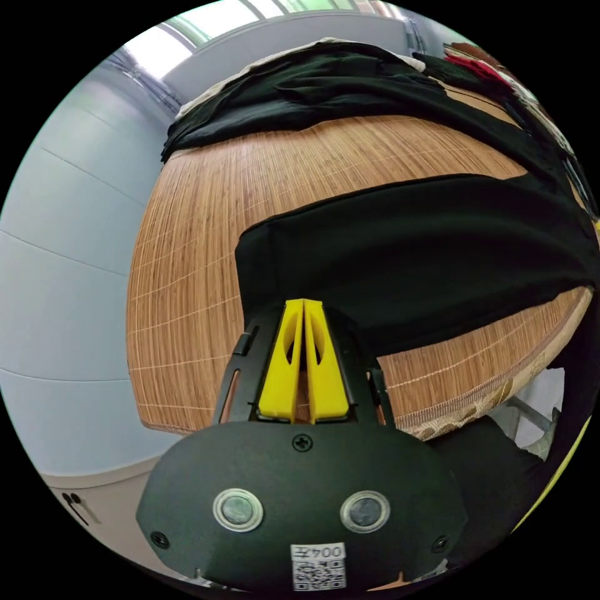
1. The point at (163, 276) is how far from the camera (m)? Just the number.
0.387
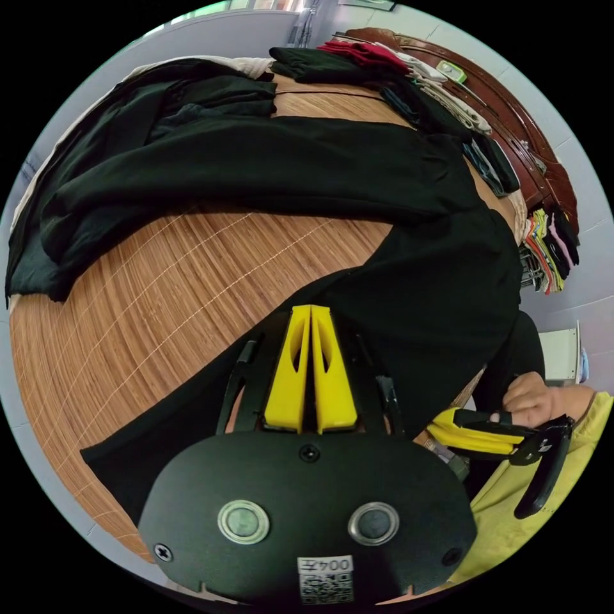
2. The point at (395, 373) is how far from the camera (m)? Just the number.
0.232
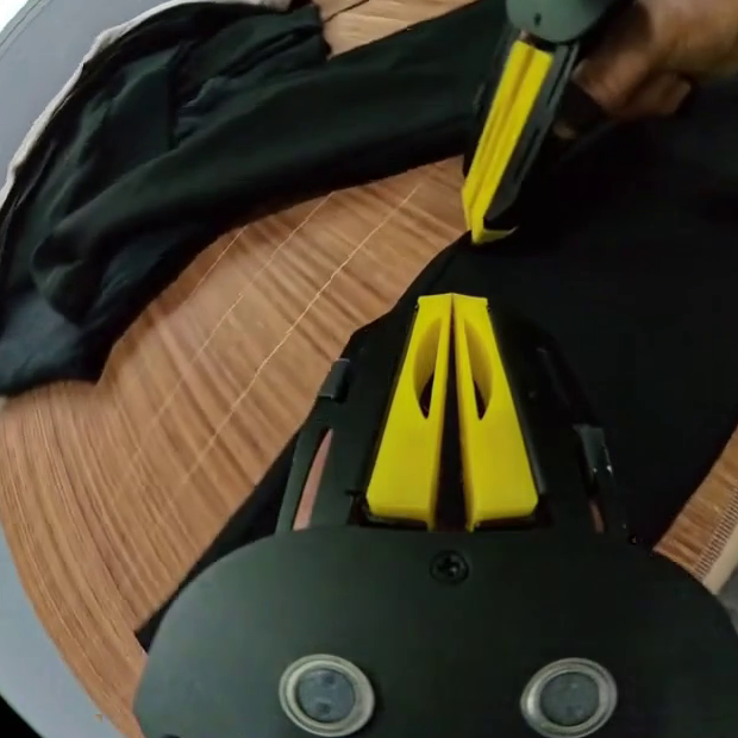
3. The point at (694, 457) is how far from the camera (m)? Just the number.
0.170
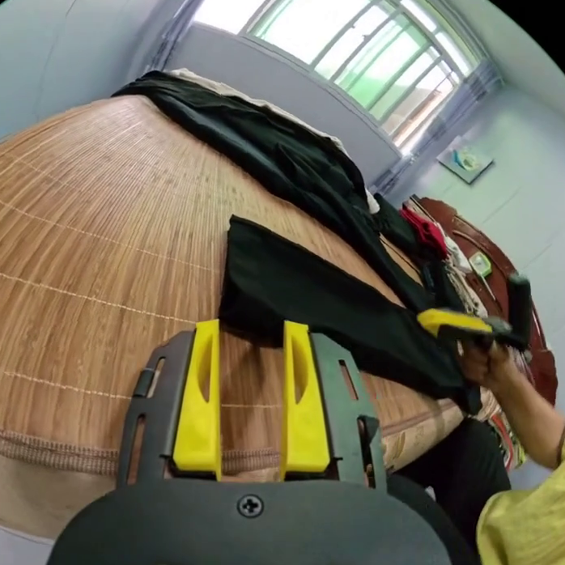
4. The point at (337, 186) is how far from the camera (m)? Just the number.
1.069
